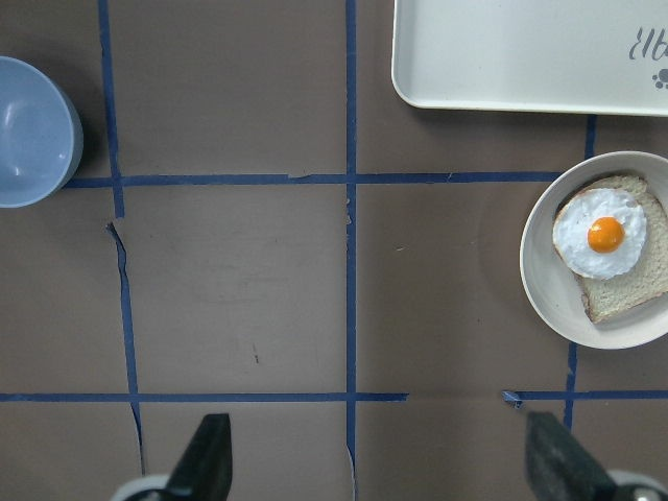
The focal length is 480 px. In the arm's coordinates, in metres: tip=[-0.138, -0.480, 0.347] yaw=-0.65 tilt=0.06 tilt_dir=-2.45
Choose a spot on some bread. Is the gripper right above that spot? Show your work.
Bread: at (606, 297)
Spot straight below the gripper: (353, 253)
Offset right in the picture: about 0.259 m
Offset up in the picture: about -0.044 m
Picture right, in the arm's axes = (cos(yaw), sin(yaw)) = (cos(-0.65), sin(-0.65)) = (0.796, -0.605)
Picture up, in the arm's axes = (-sin(yaw), cos(yaw)) = (0.605, 0.796)
Move = offset right * picture right + offset up * picture up = 0.259 * (0.796, -0.605) + (-0.044) * (0.605, 0.796) = (0.180, -0.192) m
Goal = tip + move = (-0.138, -0.480) + (0.180, -0.192) = (0.042, -0.672) m
Length of the move = sqrt(0.180^2 + (-0.192)^2) = 0.263 m
Lined up (within 0.02 m)? 0.263 >= 0.02, so no
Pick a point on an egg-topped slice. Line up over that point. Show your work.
Egg-topped slice: at (599, 232)
Spot straight below the gripper: (353, 253)
Offset right in the picture: about 0.238 m
Offset up in the picture: about 0.025 m
Picture right, in the arm's axes = (cos(yaw), sin(yaw)) = (cos(-0.65), sin(-0.65)) = (0.796, -0.605)
Picture up, in the arm's axes = (-sin(yaw), cos(yaw)) = (0.605, 0.796)
Move = offset right * picture right + offset up * picture up = 0.238 * (0.796, -0.605) + 0.025 * (0.605, 0.796) = (0.205, -0.124) m
Goal = tip + move = (-0.138, -0.480) + (0.205, -0.124) = (0.067, -0.604) m
Length of the move = sqrt(0.205^2 + (-0.124)^2) = 0.240 m
Lined up already (within 0.02 m)? 0.240 >= 0.02, so no
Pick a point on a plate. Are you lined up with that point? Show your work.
Plate: at (550, 286)
Spot straight below the gripper: (353, 253)
Offset right in the picture: about 0.206 m
Offset up in the picture: about -0.034 m
Picture right, in the arm's axes = (cos(yaw), sin(yaw)) = (cos(-0.65), sin(-0.65)) = (0.796, -0.605)
Picture up, in the arm's axes = (-sin(yaw), cos(yaw)) = (0.605, 0.796)
Move = offset right * picture right + offset up * picture up = 0.206 * (0.796, -0.605) + (-0.034) * (0.605, 0.796) = (0.143, -0.152) m
Goal = tip + move = (-0.138, -0.480) + (0.143, -0.152) = (0.005, -0.632) m
Length of the move = sqrt(0.143^2 + (-0.152)^2) = 0.209 m
Lined up (within 0.02 m)? 0.209 >= 0.02, so no
